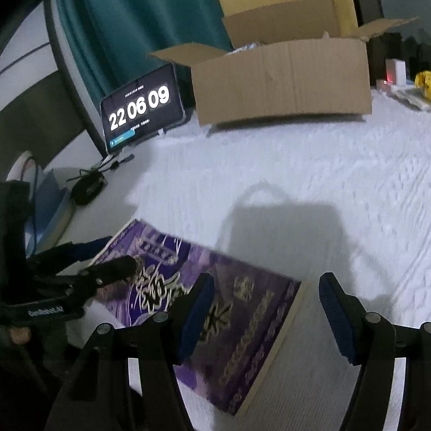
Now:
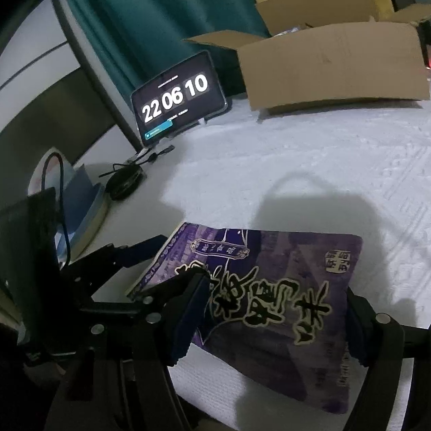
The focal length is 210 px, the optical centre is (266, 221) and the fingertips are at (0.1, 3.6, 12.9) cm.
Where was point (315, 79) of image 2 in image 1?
[258, 96]
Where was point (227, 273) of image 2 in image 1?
[157, 273]
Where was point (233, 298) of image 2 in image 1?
[157, 296]
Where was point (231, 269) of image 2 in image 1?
[160, 270]
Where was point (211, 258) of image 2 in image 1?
[148, 257]
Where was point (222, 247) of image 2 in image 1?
[159, 250]
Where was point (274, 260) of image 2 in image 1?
[194, 271]
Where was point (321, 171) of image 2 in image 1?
[245, 185]
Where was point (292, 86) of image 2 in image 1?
[238, 103]
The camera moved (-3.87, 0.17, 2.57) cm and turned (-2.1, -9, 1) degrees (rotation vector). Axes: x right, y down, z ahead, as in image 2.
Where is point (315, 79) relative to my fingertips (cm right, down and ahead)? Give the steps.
Match in image 1: (258, 96)
Lens distortion: too large to triangulate
Depth by eye ~ 22.5 cm
Right of the camera ~ 6.4 cm
Down from the camera ~ -18.7 cm
From the fingertips = (right, down, depth) - fingertips = (6.4, -18.7, 22.5) - (0.1, 3.6, 12.9) = (6.3, -22.3, 9.6) cm
Would the fingertips close on that exact spot? no
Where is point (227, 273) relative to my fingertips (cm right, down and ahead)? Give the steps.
Match in image 1: (157, 273)
Lens distortion: too large to triangulate
Depth by eye ~ 13.8 cm
Right of the camera = (x - centre x) * depth / focal length = (227 - 266) * 13.8 / 210 = -2.6 cm
Down from the camera = (y - centre y) * depth / focal length = (273 - 221) * 13.8 / 210 = 3.4 cm
From the fingertips = (right, down, depth) - fingertips = (-2.6, 3.4, 13.8) - (0.1, 3.6, 12.9) = (-2.7, -0.2, 0.9) cm
Would the fingertips close on that exact spot? maybe
